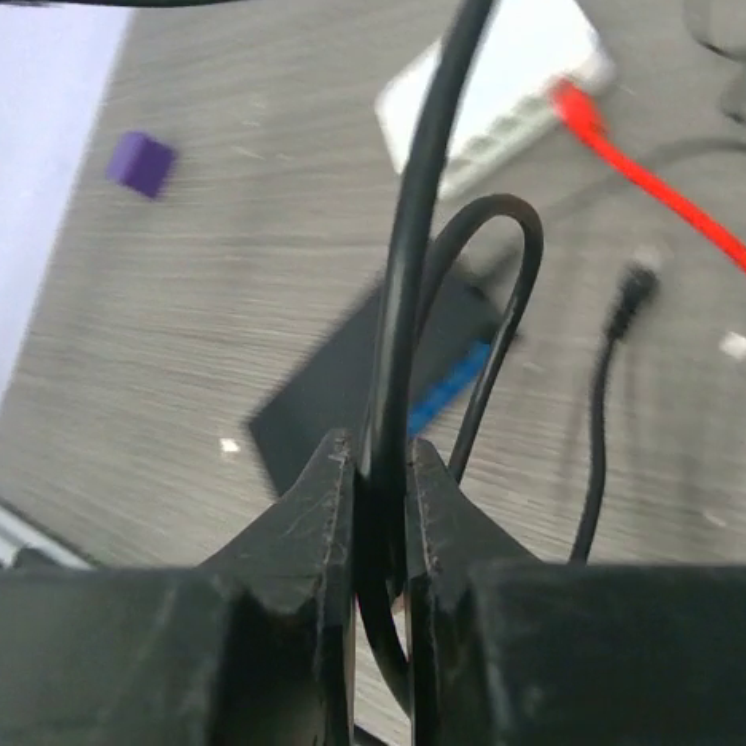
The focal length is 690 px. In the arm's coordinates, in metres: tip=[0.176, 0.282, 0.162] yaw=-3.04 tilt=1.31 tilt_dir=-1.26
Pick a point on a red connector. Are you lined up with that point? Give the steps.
Red connector: pixel (577, 109)
Going straight down, the gripper lands at: (629, 530)
Gap right in the image ≈ 0.009 m (measured in the arm's xy plane; from this camera angle, the point appears left of the landing spot)
Gap up in the image ≈ 0.171 m
Image right, in the arm's axes = (cos(yaw), sin(yaw)) = (cos(-3.04), sin(-3.04)) = (-0.995, -0.101)
Image up, in the arm's axes = (-sin(yaw), cos(yaw)) = (0.101, -0.995)
Move = gap right * image right + gap up * image up = 0.009 * (-0.995, -0.101) + 0.171 * (0.101, -0.995) = (0.008, -0.171) m
Target = tip + move = (0.176, 0.282) + (0.008, -0.171) = (0.184, 0.111) m
Length of the move = sqrt(0.008^2 + (-0.171)^2) = 0.171 m
Lined up (within 0.02 m)? 0.171 >= 0.02, so no
